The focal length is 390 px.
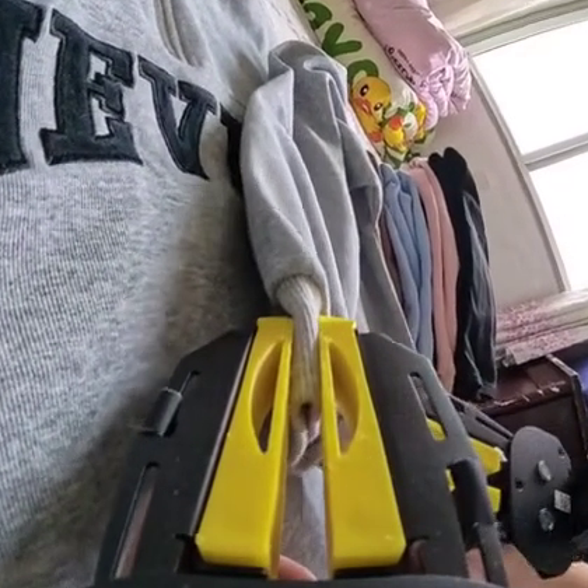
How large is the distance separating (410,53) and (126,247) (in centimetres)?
153.2

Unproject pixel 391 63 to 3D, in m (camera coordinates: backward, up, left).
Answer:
(-1.340, 0.891, -0.368)

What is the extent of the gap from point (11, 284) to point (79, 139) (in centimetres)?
8.0

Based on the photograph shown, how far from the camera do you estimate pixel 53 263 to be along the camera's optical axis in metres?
0.125

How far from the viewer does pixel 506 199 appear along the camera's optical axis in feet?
6.021

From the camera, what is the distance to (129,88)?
196 mm

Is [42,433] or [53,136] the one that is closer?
[42,433]

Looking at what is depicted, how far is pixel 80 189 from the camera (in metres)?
0.145

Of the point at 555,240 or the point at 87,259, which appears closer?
the point at 87,259

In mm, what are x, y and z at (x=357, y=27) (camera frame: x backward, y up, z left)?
(-1360, 1074, -248)

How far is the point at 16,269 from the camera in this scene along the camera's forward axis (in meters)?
0.111

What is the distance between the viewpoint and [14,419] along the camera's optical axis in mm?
93

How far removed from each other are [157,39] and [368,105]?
1318mm

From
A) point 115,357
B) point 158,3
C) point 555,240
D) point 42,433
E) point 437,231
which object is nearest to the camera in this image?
point 42,433

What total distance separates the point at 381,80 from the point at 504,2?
48.21 inches

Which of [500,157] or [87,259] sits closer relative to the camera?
[87,259]

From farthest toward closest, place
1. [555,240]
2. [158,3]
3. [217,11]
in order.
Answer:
[555,240] > [217,11] > [158,3]

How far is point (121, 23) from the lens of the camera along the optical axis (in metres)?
0.203

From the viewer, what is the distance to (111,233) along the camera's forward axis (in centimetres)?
15.3

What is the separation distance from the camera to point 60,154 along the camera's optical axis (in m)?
0.141

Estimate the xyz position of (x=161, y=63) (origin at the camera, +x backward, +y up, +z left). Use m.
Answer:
(-0.228, 0.153, 0.088)

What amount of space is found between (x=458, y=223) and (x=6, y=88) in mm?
629

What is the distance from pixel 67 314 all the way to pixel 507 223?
83.30 inches
